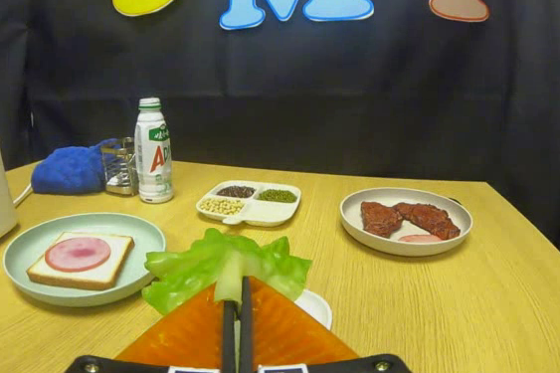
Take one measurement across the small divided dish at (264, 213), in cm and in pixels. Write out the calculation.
Actual size ~ 16.6 cm
Edges: (199, 200), (297, 206)
Apparent size = sqrt((297 - 199)**2 + (206 - 200)**2) = 98 px
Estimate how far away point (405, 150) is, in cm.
64.7
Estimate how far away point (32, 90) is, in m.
1.037
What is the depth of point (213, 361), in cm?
7.8
